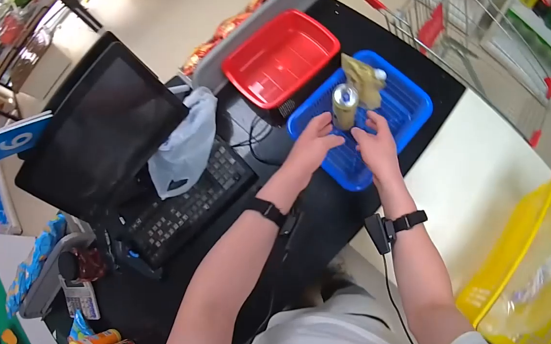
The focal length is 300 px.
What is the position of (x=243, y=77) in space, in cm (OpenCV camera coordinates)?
(-9.5, -27.5, 83.8)

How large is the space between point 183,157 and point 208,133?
9.5 cm

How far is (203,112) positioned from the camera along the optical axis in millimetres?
746

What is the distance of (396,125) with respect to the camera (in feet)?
2.368

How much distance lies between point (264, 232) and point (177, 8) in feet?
6.132

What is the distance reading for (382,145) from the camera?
1.710ft

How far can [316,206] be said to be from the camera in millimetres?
754

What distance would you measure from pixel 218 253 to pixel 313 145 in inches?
9.10

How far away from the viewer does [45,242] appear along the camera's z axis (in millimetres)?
646

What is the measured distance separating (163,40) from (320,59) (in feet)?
4.922

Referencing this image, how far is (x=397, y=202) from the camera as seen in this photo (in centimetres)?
47.4

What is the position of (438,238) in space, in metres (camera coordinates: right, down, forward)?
(0.390, 0.164, 0.632)

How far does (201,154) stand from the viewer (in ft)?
2.448

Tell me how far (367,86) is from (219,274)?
1.661ft

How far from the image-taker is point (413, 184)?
651 mm

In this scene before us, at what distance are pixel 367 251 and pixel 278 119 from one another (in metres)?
0.444

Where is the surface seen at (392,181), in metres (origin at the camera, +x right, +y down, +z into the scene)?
(0.198, 0.019, 0.482)

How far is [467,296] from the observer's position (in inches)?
21.05
